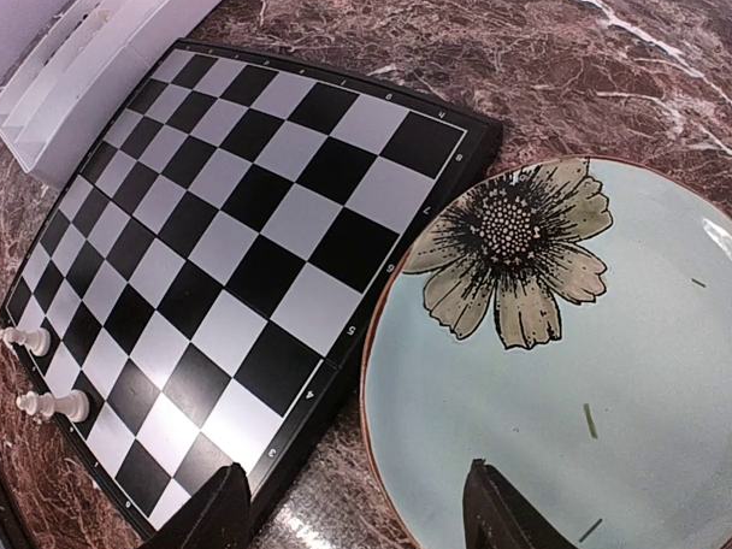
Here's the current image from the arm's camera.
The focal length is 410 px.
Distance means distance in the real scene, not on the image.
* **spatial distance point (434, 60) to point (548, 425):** 21.3 cm
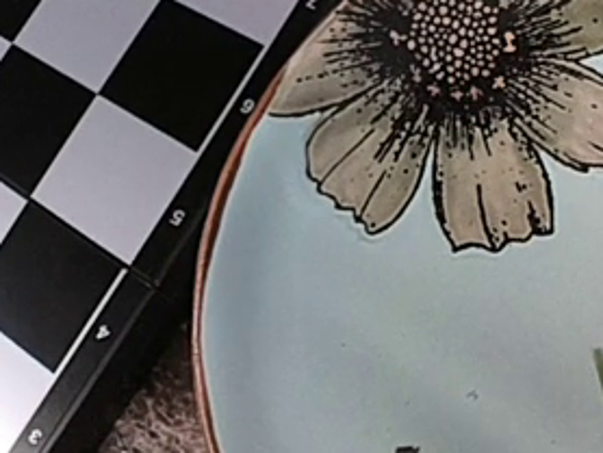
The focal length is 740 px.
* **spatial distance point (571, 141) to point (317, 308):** 7.4 cm
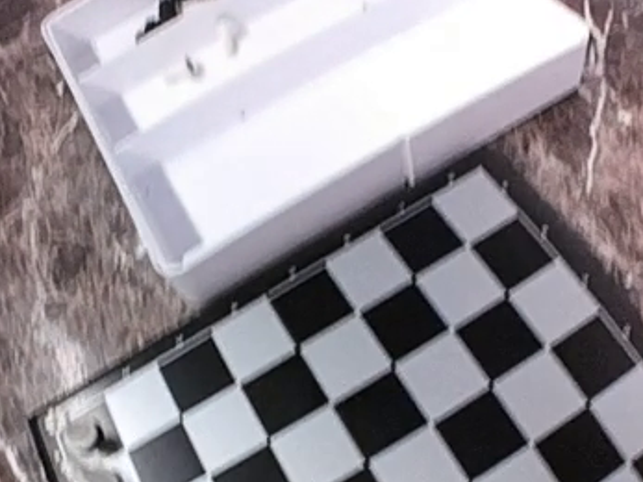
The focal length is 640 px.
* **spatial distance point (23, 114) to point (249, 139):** 19.8 cm
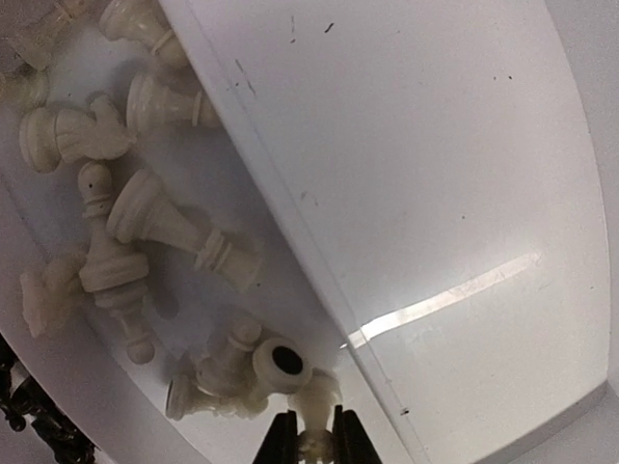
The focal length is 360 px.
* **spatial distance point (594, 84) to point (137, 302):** 15.6 cm
